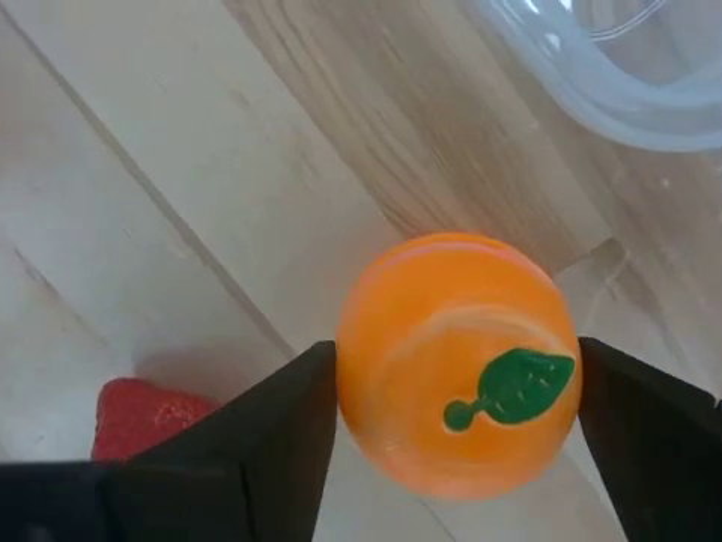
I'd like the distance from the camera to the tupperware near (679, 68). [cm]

Estimated at 10.7cm.

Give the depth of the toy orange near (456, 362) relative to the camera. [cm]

Close to 8.6cm.

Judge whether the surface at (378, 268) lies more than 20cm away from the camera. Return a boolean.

false

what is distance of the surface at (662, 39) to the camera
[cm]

Roughly 10.6cm.

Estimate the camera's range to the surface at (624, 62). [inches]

Around 4.3in.

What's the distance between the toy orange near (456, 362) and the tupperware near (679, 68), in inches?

Estimated: 3.5in.

